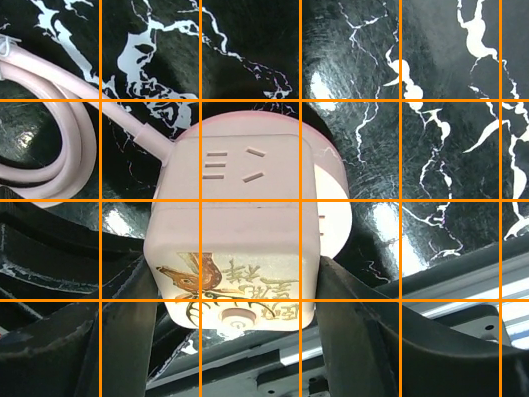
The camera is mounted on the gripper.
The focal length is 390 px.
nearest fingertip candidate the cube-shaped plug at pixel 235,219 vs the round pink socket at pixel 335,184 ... the cube-shaped plug
